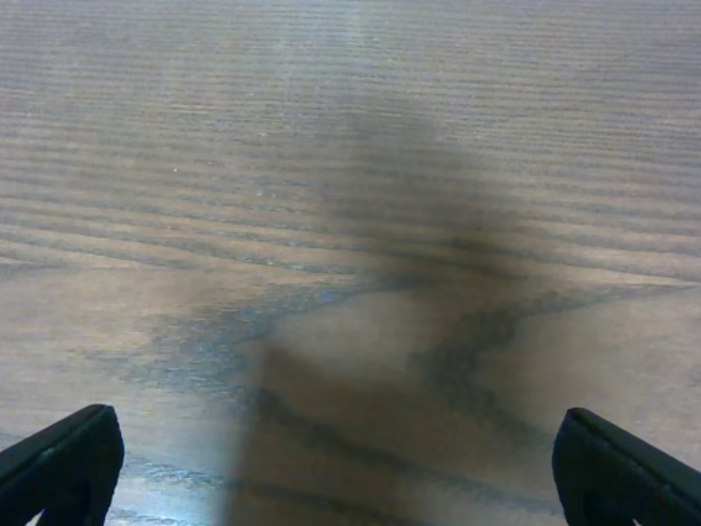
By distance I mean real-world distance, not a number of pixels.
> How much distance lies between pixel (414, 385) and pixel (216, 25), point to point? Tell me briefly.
Approximately 19.4 cm.
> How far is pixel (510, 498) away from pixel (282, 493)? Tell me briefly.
Just about 7.5 cm.
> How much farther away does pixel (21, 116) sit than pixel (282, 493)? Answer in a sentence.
Pixel (21, 116) is 5.4 cm farther back.
